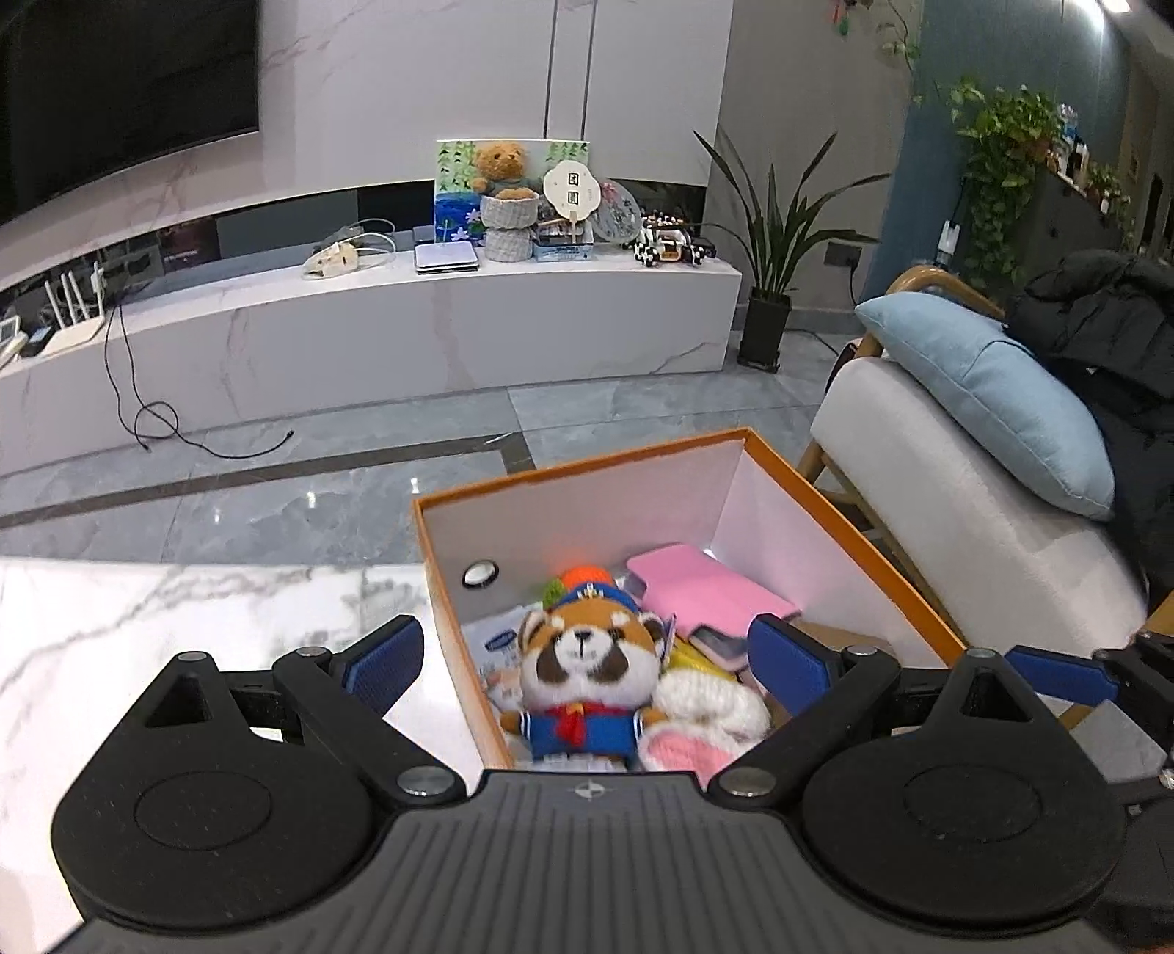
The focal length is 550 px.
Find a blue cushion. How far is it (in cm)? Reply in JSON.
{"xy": [988, 382], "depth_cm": 50.3}
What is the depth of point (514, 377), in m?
1.337
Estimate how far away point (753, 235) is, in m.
1.374
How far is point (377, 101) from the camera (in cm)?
99.6
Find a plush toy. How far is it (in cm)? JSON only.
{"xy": [593, 654], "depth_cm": 23.6}
